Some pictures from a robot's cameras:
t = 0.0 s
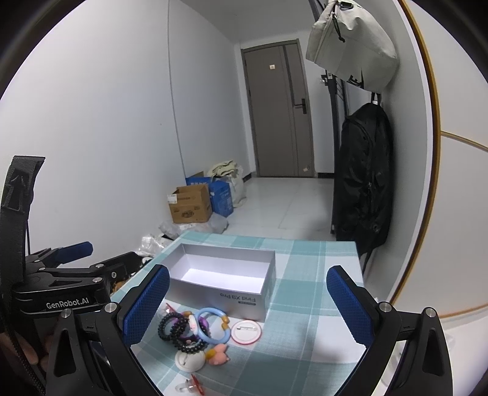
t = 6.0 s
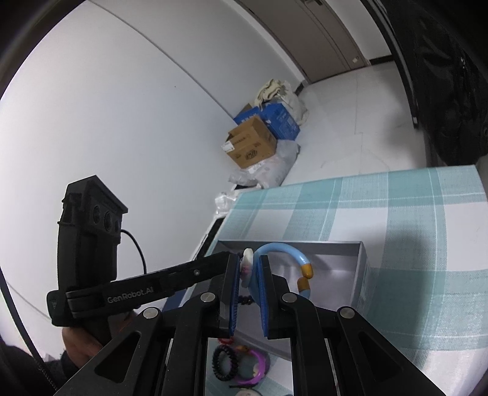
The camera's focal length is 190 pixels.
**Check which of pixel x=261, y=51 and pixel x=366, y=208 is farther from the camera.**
The farther one is pixel x=261, y=51.

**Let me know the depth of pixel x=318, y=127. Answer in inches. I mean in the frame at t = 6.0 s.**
Roughly 46.0 inches from the viewpoint.

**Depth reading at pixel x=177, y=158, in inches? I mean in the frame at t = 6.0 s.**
Depth: 38.5 inches.

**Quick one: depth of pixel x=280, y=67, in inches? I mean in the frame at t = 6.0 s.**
Estimated at 65.3 inches.

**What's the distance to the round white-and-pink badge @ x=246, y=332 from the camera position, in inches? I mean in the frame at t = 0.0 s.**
I'd say 8.4 inches.

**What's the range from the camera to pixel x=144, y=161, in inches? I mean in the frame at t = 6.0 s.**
Around 33.6 inches.

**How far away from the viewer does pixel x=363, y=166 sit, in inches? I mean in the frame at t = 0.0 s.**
15.3 inches.

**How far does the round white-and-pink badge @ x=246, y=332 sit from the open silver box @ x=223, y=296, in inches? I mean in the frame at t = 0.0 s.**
2.4 inches or so.

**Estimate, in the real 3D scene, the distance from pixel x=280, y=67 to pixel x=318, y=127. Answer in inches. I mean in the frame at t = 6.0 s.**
About 46.5 inches.

